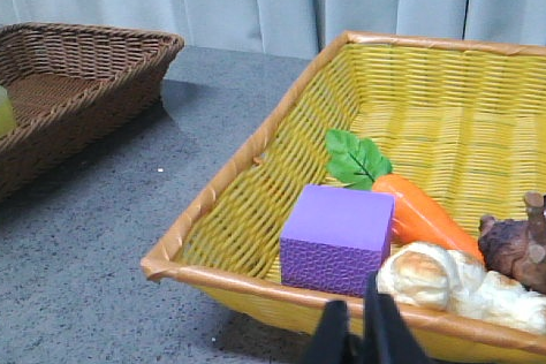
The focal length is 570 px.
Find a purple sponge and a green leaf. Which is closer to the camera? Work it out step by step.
Purple sponge: at (334, 240), depth ≈ 32.0 cm
Green leaf: at (357, 164), depth ≈ 43.6 cm
Depths: 32.0 < 43.6
Answer: purple sponge
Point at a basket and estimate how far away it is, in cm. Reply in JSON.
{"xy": [485, 123], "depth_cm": 58.7}
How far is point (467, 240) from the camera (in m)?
0.38
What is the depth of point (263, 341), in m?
0.35
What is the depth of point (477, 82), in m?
0.59
